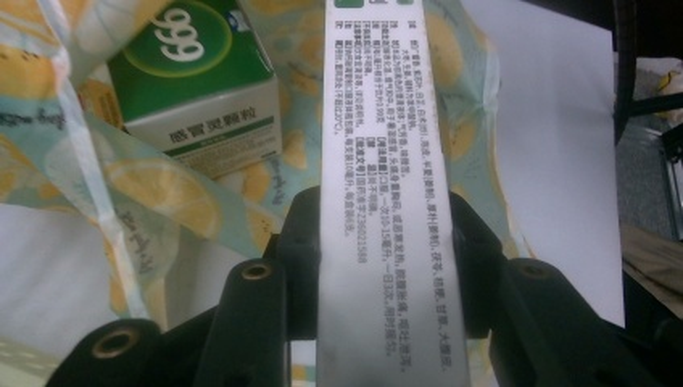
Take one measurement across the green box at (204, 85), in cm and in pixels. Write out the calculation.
True size: about 7.4 cm
Edge pixels: (122, 117), (268, 61)
Size in pixels = sqrt((268 - 122)^2 + (117 - 61)^2) = 156 px
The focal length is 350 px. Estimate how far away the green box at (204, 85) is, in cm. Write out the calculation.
Depth = focal length * true size / size in pixels = 350 * 7.4 / 156 = 16.6 cm
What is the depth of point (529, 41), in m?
0.332
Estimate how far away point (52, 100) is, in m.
0.136
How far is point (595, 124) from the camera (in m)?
0.303
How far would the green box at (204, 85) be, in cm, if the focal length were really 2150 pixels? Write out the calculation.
Depth = focal length * true size / size in pixels = 2150 * 7.4 / 156 = 102.0 cm
